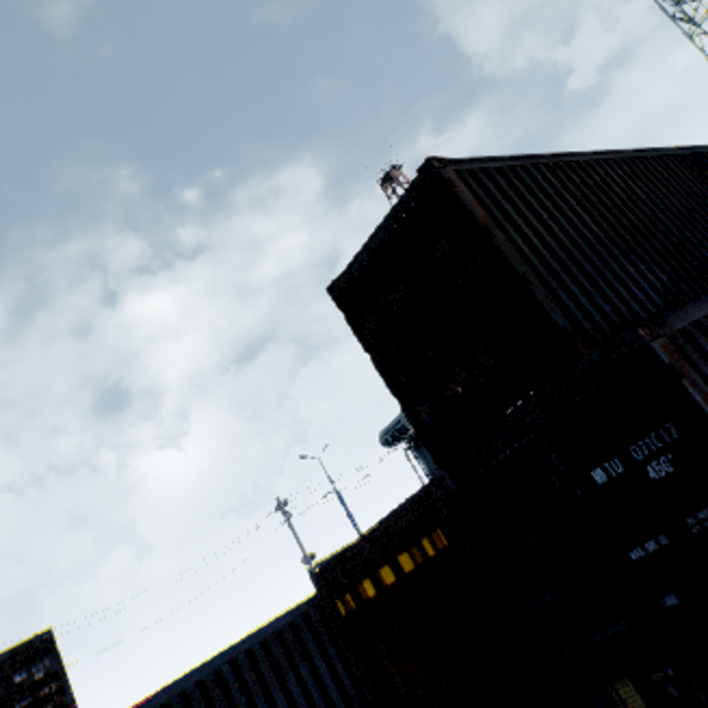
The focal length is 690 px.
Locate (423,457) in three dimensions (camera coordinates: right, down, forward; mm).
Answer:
(2817, 3857, 29129)

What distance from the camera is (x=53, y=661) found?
18.8m

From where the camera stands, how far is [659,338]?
198 inches

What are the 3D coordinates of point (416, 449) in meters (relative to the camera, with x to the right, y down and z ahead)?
(2.58, 3.54, 29.29)

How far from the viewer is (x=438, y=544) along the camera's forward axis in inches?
278

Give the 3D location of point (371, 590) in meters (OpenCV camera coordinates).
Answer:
(0.19, 2.40, 7.93)

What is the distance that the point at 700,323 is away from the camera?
5.64 m

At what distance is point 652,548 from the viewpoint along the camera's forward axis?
5389mm

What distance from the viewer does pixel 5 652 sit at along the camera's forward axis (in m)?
18.3

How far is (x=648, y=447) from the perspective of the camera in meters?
5.19

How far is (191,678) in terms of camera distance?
11.4 m

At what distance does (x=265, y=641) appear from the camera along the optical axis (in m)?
12.3
